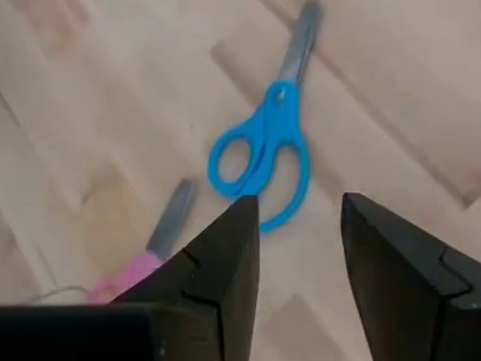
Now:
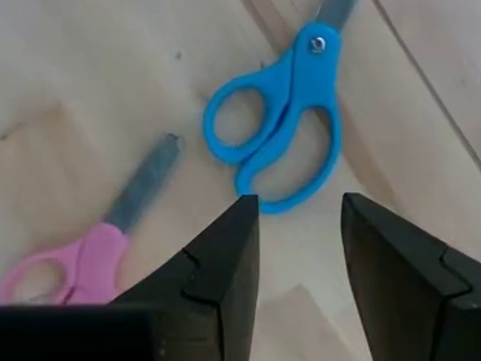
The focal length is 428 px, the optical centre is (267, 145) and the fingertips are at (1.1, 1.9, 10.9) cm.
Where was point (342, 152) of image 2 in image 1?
[312, 175]
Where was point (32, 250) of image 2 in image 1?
[101, 280]
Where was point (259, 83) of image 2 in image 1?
[242, 131]
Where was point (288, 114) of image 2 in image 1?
[265, 150]
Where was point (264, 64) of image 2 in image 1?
[245, 118]
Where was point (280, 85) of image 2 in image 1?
[257, 130]
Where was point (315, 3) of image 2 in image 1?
[277, 69]
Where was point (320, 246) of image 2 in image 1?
[310, 258]
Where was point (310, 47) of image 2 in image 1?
[275, 98]
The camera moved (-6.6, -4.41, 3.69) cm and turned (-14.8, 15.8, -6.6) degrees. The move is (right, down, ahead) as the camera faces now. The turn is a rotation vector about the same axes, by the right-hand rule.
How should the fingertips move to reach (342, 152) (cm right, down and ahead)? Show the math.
Same point in image 1: (312, 175)
Lens distortion: small
Corrected for the turn = (312, 175) rotated by (14.8, -15.8, 6.6) degrees = (195, 61)
Parallax in x = 195 - 342 = -147 px
Pixels from centre = 195 - 267 = -72 px
Depth = (focal length * move right - pixels from centre * move ahead) / parallax = (428 * (-6.6) - (-72) * 3.69) / (-147) = (-2824.8 - (-265.68)) / (-147) = -2559.12 / (-147) = 17.4 cm
Right of the camera = (x - centre x) * depth / focal length = (342 - 267) * 17.4 / 428 = 3.0 cm
Down from the camera = (y - centre y) * depth / focal length = (152 - 145) * 17.4 / 428 = 0.3 cm
Offset = (right, down, depth) - fingertips = (3.0, 0.3, 17.4) - (1.1, 1.9, 10.9) = (1.9, -1.6, 6.5) cm
Between the fingers? no
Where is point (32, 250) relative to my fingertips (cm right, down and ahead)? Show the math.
Same point in image 1: (101, 280)
Lens distortion: small
Corrected for the turn = (101, 280) rotated by (14.8, -15.8, 6.6) degrees = (-54, 148)
Parallax in y = 148 - 250 = -102 px
Pixels from centre = 148 - 145 = 3 px
Depth = (focal length * move down - pixels from centre * move ahead) / parallax = (428 * (-4.41) - 3 * 3.69) / (-102) = (-1887.48 - 11.07) / (-102) = -1898.55 / (-102) = 18.6 cm
Right of the camera = (x - centre x) * depth / focal length = (32 - 267) * 18.6 / 428 = -10.2 cm
Down from the camera = (y - centre y) * depth / focal length = (250 - 145) * 18.6 / 428 = 4.6 cm
Offset = (right, down, depth) - fingertips = (-10.2, 4.6, 18.6) - (1.1, 1.9, 10.9) = (-11.3, 2.7, 7.7) cm
Between the fingers? no
